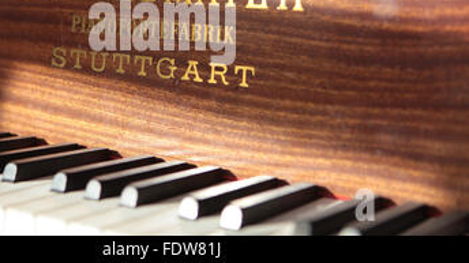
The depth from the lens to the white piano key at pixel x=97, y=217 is 49.7 centimetres.
